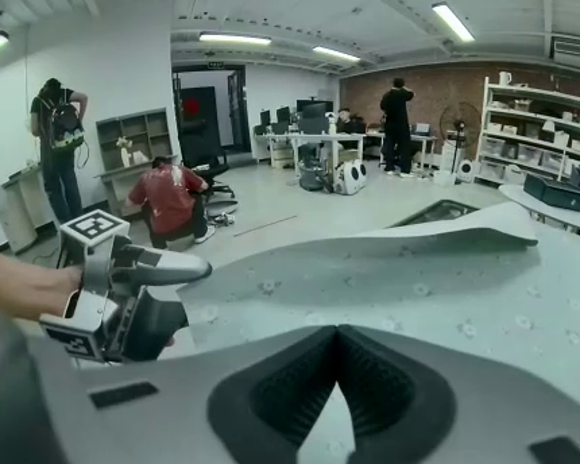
depth from camera for pixel x=189, y=66
[m] Answer: 3.85 m.
Looking at this photo, what's the depth of pixel x=493, y=107, in m? Answer: 2.05 m.
What's the length of the vector from pixel x=363, y=76 to pixel x=424, y=220, in m? Answer: 6.54 m.
Estimate the distance that separates pixel x=493, y=107 and pixel x=439, y=93. [m] Answer: 1.46 m.
For this photo, is pixel x=439, y=93 or pixel x=290, y=74 closer to the camera? Answer: Pixel x=439, y=93.
Which lies at the greater depth: pixel x=483, y=135 or pixel x=424, y=220? Answer: Pixel x=483, y=135.
How far from pixel x=189, y=66 is pixel x=483, y=135, in m? Answer: 6.39 m.
Tell me the distance between the camera and pixel x=363, y=76. [m] Answer: 4.78 m.
